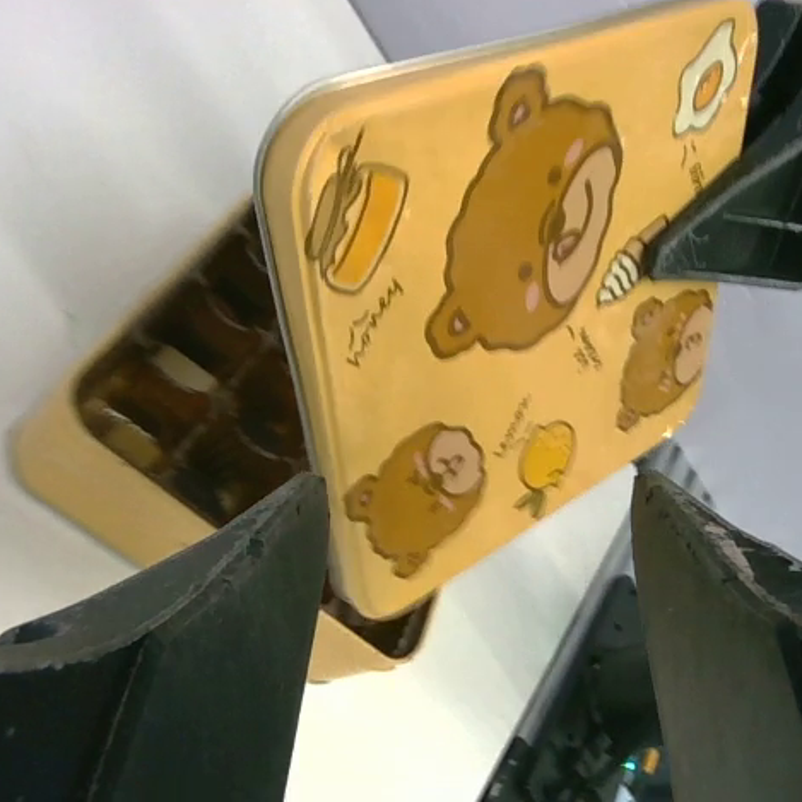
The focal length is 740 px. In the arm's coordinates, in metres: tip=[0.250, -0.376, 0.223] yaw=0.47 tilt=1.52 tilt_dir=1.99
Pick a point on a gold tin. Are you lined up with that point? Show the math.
Gold tin: at (474, 176)
Spot straight below the gripper: (75, 678)
Gap right in the image: about -0.005 m (measured parallel to the ground, though from here the point appears right of the landing spot)
Gap up in the image: about 0.090 m
Image right, in the arm's axes = (cos(yaw), sin(yaw)) = (cos(0.47), sin(0.47)) = (0.892, 0.453)
Image up, in the arm's axes = (-sin(yaw), cos(yaw)) = (-0.453, 0.892)
Move = gap right * image right + gap up * image up = -0.005 * (0.892, 0.453) + 0.090 * (-0.453, 0.892) = (-0.045, 0.078) m
Goal = tip + move = (0.250, -0.376) + (-0.045, 0.078) = (0.205, -0.298) m
Length of the move = sqrt((-0.045)^2 + 0.078^2) = 0.090 m
Lined up (within 0.02 m)? 0.090 >= 0.02, so no
